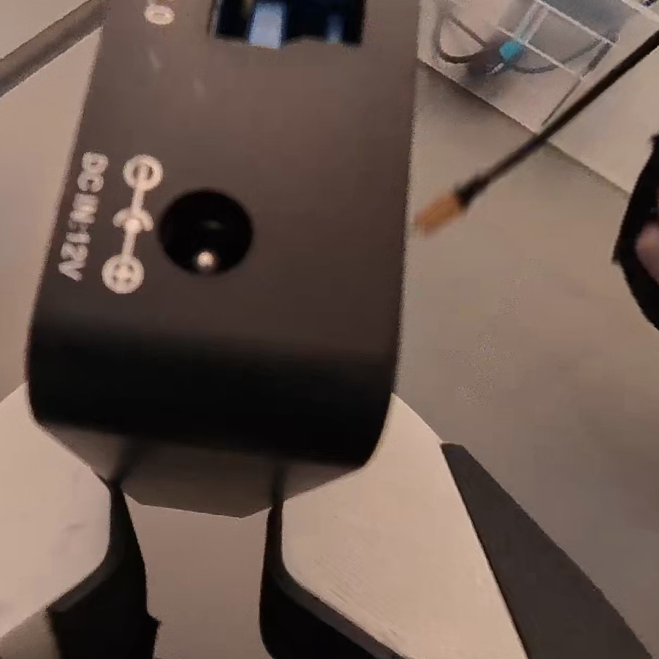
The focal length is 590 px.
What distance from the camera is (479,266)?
40.9 centimetres

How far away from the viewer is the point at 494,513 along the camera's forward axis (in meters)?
0.085

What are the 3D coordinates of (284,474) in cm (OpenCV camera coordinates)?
(-0.4, 1.2, 4.7)

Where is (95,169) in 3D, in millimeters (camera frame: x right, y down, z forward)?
(-17, -11, 39)

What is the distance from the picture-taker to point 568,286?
0.423m

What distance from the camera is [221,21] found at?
0.048m

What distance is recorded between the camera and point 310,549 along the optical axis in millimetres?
75

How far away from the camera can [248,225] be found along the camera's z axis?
0.141ft

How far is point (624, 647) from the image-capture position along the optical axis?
7.0 cm

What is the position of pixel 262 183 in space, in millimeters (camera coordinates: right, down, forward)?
(-5, -10, 42)

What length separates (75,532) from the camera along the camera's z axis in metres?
0.070

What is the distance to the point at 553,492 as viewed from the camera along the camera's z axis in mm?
349
